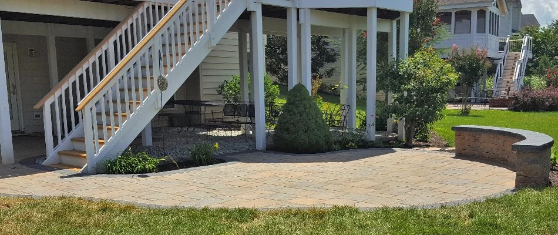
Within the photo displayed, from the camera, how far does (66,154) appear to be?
24.2ft

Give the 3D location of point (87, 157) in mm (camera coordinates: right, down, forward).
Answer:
(-2789, 577, 6840)

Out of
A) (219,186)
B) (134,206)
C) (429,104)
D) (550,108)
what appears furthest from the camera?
(550,108)

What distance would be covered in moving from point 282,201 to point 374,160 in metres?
3.24

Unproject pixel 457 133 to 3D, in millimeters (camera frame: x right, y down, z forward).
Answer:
(3120, 271, 8203)

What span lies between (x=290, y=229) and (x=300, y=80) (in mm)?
7625

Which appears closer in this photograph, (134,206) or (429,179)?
(134,206)

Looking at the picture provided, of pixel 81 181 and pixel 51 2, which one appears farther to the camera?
pixel 51 2

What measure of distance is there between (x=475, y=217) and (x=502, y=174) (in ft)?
8.64

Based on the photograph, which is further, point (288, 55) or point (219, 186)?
point (288, 55)

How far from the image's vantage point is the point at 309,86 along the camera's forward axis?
9.63m

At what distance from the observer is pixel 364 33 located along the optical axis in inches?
594

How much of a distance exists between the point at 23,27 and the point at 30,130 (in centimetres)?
288

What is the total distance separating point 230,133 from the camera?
12102 mm

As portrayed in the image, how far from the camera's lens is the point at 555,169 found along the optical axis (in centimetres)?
660

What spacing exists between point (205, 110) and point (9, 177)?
7.10 meters

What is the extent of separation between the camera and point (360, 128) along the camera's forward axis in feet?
39.3

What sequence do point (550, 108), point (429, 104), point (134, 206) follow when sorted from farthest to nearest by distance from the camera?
point (550, 108), point (429, 104), point (134, 206)

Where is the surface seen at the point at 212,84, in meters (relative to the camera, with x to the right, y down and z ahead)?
(-1.95, -0.97, 13.77)

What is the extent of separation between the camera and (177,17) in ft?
26.5

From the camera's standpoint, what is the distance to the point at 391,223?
4.23 metres

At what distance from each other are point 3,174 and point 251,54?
6175 millimetres

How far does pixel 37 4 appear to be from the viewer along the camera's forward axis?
784cm
